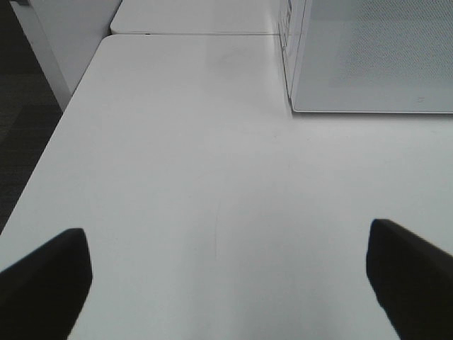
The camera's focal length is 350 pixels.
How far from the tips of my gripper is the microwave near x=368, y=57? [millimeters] 412mm
